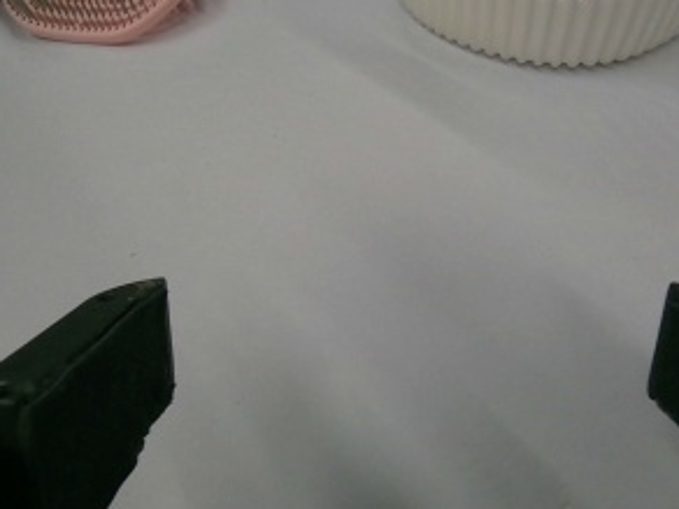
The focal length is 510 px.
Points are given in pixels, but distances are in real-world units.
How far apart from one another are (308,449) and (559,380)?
0.227ft

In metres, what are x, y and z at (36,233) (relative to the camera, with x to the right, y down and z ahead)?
(-0.115, -0.008, 0.196)

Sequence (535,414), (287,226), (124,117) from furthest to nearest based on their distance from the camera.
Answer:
(124,117), (287,226), (535,414)

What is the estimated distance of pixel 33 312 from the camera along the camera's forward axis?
0.173 metres

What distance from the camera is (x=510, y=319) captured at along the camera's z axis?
0.145 m

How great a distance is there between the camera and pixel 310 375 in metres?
0.144

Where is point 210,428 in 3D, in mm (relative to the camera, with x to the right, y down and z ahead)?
(-35, 47, 138)

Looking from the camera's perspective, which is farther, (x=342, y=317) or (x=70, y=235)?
(x=70, y=235)

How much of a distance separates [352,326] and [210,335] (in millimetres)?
44

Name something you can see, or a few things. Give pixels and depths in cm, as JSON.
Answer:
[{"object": "basket", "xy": [552, 19], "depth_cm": 19.6}, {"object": "brush", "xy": [101, 3], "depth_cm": 28.2}]

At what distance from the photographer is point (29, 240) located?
0.195 metres

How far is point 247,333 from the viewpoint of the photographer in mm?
155

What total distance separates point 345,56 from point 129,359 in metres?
0.203

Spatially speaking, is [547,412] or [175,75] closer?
[547,412]

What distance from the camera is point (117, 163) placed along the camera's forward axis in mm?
216

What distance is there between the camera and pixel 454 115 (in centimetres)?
20.4

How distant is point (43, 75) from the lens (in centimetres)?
27.0

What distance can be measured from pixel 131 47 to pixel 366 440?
246mm
